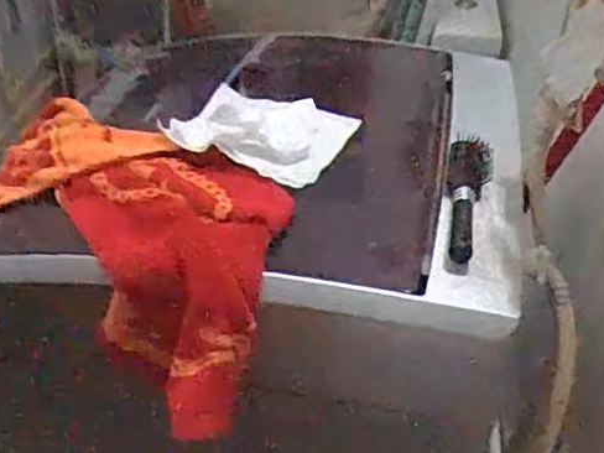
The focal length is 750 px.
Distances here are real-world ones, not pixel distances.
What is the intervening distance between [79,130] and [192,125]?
12.4cm

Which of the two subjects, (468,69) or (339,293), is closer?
(339,293)

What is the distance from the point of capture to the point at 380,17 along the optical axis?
210.0cm

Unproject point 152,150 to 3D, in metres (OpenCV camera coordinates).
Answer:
(-0.158, -0.081, 0.793)

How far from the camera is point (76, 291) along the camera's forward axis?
0.701 m

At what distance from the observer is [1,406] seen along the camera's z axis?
0.715 metres

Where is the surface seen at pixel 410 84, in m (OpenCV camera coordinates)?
(0.164, -0.214, 1.123)

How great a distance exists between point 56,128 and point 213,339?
353 mm

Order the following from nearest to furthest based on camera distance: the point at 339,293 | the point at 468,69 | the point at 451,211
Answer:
1. the point at 339,293
2. the point at 451,211
3. the point at 468,69

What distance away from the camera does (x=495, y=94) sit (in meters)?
1.080

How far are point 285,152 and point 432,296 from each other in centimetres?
23.2

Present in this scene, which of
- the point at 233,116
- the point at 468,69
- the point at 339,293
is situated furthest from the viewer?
the point at 468,69

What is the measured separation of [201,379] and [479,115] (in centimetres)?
64.1

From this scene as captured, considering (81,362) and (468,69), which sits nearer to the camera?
(81,362)

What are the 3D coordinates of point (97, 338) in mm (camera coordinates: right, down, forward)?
(-189, 103, 692)

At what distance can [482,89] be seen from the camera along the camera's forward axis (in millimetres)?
1075

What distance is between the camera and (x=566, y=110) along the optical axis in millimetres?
763

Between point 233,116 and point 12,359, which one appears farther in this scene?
point 233,116

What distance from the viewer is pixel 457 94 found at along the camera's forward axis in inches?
42.49

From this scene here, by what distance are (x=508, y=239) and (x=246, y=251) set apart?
0.273 meters

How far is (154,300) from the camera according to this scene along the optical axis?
691 millimetres

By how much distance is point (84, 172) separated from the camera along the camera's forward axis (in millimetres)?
786

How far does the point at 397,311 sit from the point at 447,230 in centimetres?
10.2
